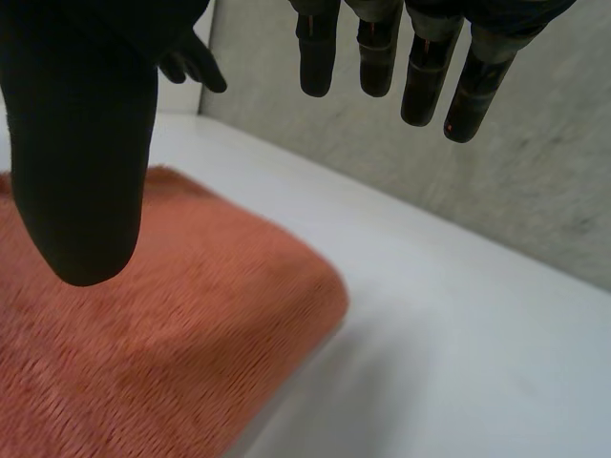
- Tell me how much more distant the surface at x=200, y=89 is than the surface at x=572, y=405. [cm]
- 52.9 cm
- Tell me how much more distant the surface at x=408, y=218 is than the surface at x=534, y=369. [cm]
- 23.7 cm
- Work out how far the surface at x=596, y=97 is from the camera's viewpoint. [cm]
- 48.3 cm
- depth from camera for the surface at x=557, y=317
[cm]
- 44.1 cm
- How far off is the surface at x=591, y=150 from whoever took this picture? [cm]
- 49.6 cm
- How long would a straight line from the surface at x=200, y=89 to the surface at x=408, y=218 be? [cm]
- 56.7 cm
